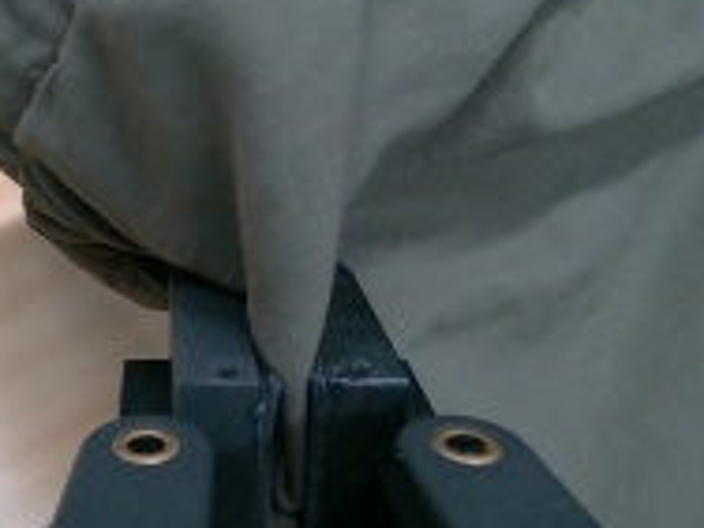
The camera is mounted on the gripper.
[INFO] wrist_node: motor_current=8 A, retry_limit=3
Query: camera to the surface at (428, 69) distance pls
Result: ~112 millimetres.
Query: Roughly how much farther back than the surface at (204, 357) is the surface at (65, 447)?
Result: ~93 millimetres.
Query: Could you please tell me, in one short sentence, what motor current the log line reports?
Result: The log line reports a motor current of 8 A.
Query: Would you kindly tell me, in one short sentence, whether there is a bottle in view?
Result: No, there is no bottle in view.
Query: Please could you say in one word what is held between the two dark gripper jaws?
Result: Fabric
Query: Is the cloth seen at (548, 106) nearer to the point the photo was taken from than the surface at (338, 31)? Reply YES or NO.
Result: NO.
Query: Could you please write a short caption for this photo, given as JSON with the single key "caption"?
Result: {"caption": "A dark gripper pinching a fold of grey-green fabric"}
